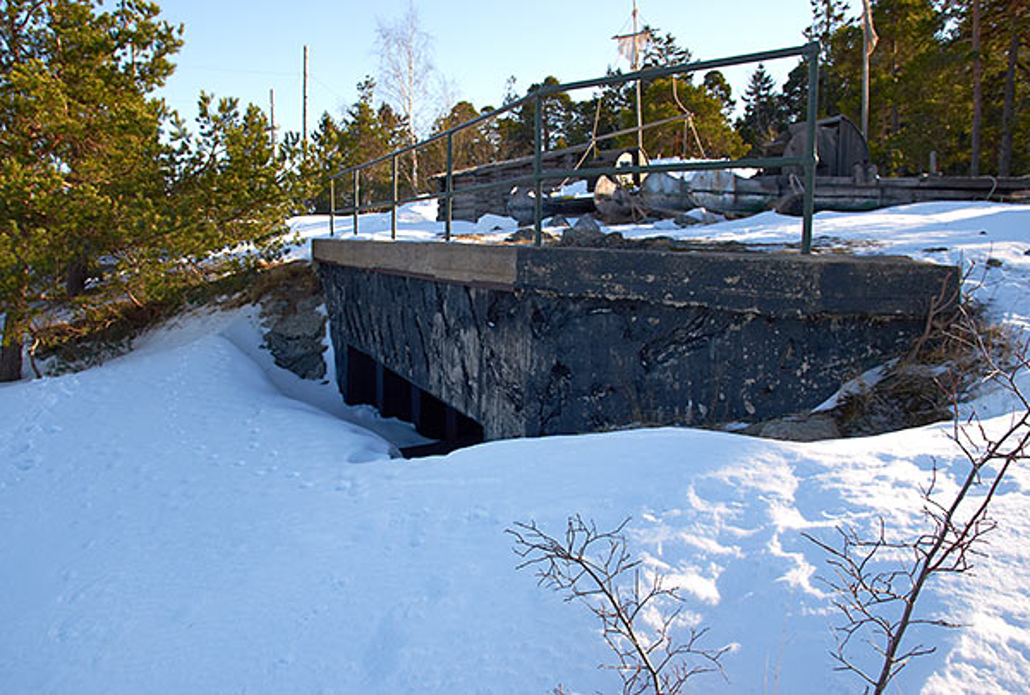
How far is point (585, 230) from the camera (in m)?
5.64
